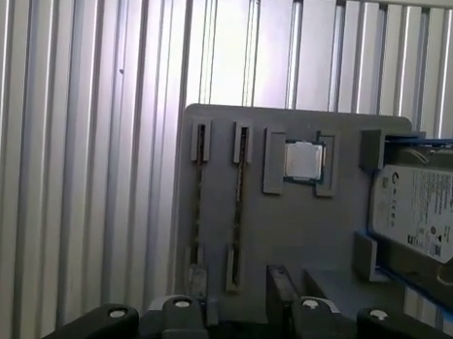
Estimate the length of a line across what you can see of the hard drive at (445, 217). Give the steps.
Real size: about 10.3 cm
Edge pixels: (445, 145), (445, 308)
Apparent size = 308 - 145 = 163 px
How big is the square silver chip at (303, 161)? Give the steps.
Real size: about 3.5 cm
Edge pixels: (303, 181), (305, 141)
Apparent size = sqrt((305 - 303)^2 + (181 - 141)^2) = 40 px
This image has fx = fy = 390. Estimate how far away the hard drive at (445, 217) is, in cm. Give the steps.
Distance from the camera = focal length * real size / apparent size = 390 * 10.3 / 163 = 24.6 cm
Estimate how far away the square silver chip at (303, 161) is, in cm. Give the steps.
Distance from the camera = focal length * real size / apparent size = 390 * 3.5 / 40 = 34.1 cm
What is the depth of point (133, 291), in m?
0.352
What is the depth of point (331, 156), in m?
0.337
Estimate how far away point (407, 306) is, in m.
0.360
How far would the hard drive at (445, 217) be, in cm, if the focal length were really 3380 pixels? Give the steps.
Distance from the camera = focal length * real size / apparent size = 3380 * 10.3 / 163 = 213.6 cm
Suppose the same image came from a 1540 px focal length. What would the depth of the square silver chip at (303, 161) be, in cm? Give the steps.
Distance from the camera = focal length * real size / apparent size = 1540 * 3.5 / 40 = 134.8 cm
